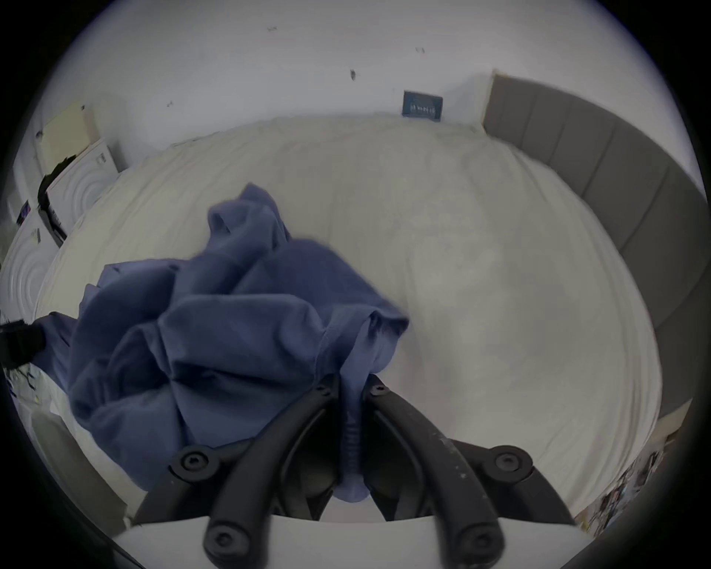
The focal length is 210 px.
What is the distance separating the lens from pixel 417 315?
0.506 feet

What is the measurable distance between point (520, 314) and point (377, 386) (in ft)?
0.50

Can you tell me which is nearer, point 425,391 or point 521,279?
point 425,391

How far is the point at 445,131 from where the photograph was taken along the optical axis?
1.582ft

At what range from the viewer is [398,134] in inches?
16.01

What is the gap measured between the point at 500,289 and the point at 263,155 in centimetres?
42.7

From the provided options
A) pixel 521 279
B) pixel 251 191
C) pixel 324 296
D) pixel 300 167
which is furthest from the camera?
pixel 300 167

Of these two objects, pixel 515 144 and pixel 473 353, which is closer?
pixel 473 353

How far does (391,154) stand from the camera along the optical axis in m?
0.32

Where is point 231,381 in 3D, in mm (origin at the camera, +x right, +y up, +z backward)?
(-87, -67, -120)

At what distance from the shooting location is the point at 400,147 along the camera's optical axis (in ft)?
1.11

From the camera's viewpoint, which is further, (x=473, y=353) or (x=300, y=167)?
(x=300, y=167)

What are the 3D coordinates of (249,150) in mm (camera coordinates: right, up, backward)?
(-227, 289, -354)

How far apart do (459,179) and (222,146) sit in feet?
1.90

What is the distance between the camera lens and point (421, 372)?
131 millimetres

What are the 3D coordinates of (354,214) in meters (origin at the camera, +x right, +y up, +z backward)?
(-0.001, 0.076, -0.217)

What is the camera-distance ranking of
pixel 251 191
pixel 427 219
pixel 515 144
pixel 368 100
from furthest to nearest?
pixel 368 100 → pixel 515 144 → pixel 251 191 → pixel 427 219

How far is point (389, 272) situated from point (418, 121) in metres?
0.74

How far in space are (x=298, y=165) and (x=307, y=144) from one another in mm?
106

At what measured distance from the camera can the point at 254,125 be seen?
0.59m

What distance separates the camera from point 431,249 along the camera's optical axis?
190 millimetres

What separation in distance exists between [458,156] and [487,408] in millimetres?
421

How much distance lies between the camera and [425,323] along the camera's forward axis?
0.494 feet
